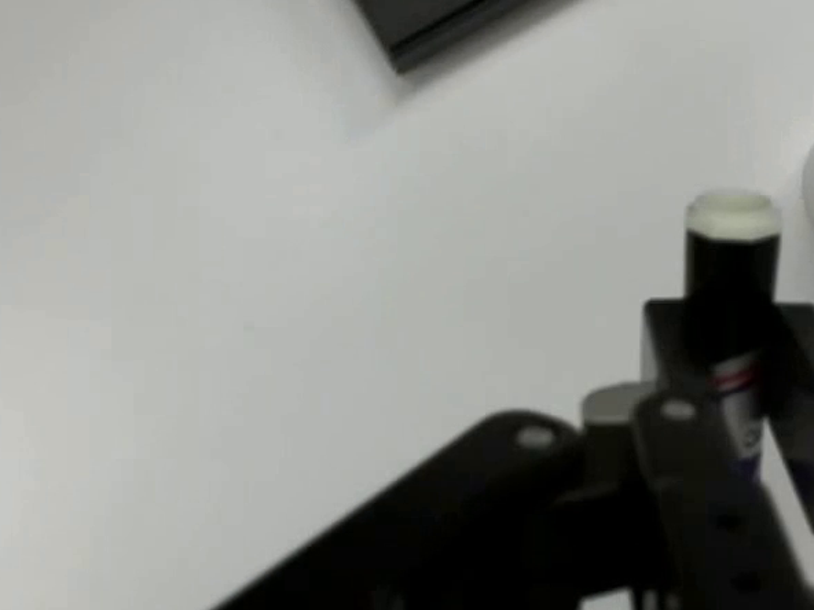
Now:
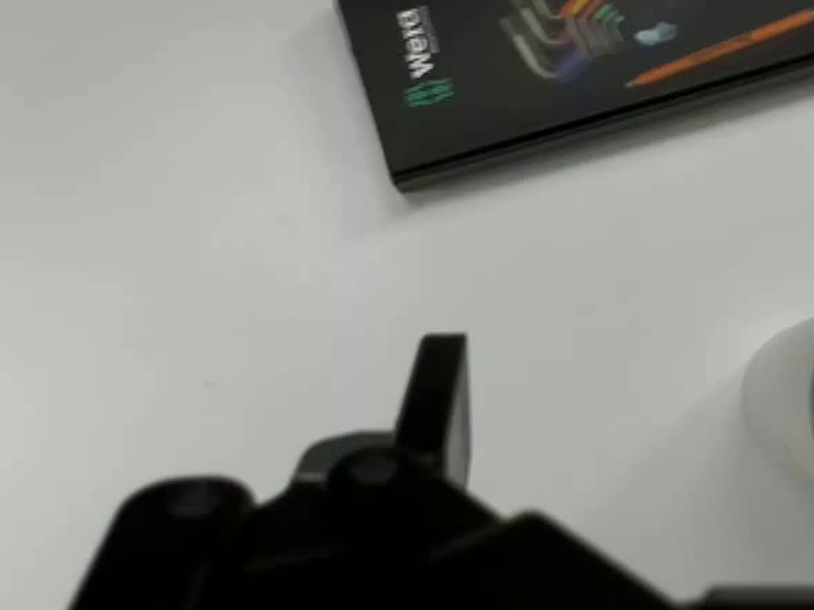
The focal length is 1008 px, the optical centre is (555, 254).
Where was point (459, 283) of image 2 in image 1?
[479, 160]
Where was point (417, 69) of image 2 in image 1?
out of view
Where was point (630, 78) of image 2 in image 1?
out of view
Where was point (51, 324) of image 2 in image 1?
[65, 293]
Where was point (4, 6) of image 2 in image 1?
out of view
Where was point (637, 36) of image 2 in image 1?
out of view
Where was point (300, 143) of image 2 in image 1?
[280, 40]
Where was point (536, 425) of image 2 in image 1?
[602, 278]
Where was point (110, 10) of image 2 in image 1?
out of view
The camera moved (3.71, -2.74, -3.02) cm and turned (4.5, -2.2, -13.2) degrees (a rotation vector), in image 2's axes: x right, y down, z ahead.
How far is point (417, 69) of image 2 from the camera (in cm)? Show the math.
Same point in image 1: out of view, so can't triangulate
Estimated depth ≈ 43.2 cm
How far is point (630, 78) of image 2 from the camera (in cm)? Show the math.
Same point in image 1: out of view, so can't triangulate
Estimated depth ≈ 43.5 cm
